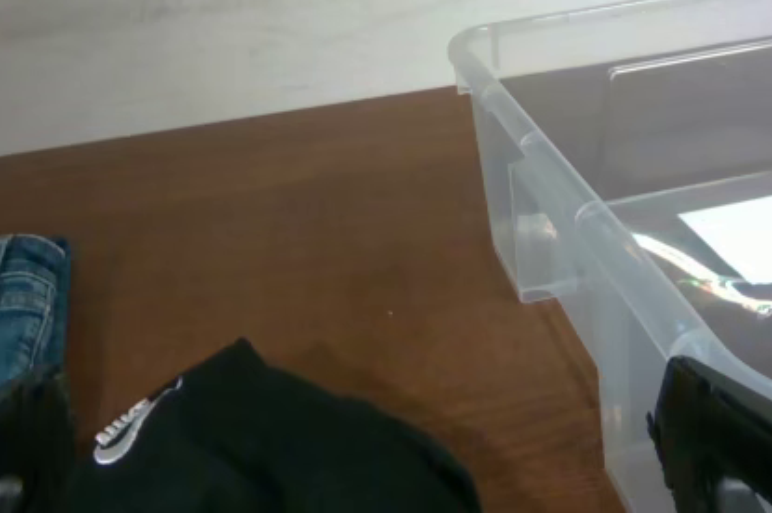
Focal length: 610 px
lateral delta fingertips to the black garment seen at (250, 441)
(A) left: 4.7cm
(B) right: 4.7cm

A

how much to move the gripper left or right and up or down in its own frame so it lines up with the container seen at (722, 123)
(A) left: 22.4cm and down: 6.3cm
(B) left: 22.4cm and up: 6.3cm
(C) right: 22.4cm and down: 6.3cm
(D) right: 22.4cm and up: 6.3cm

C

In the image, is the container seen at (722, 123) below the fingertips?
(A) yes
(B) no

B

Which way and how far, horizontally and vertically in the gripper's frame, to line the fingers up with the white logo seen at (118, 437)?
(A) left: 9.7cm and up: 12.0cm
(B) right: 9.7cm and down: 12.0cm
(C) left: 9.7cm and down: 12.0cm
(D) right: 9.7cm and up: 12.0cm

C

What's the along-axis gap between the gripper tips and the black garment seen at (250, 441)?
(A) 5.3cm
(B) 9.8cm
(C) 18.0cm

B

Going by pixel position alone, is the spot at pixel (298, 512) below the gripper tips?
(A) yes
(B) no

A

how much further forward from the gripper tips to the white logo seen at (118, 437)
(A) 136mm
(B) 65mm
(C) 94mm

C

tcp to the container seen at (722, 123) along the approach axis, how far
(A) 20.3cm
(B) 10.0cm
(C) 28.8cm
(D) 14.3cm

C

